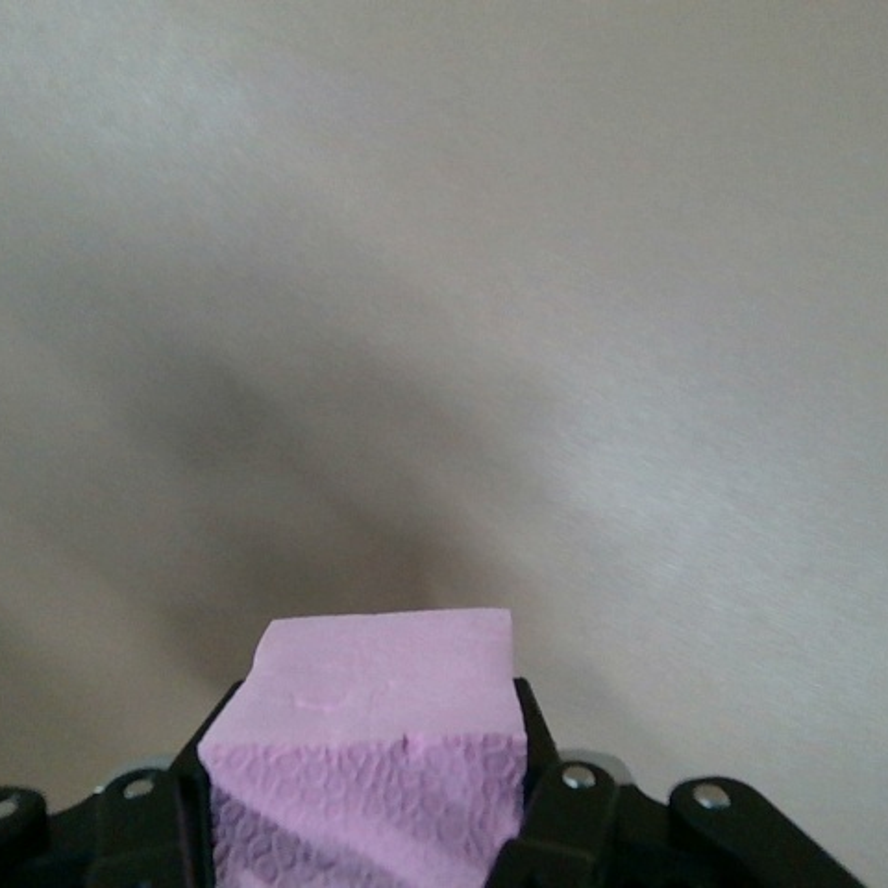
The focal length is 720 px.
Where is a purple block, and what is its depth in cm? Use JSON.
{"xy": [363, 759], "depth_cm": 12.1}
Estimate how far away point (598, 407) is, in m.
0.228
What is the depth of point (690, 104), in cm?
22.4
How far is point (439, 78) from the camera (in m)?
0.229
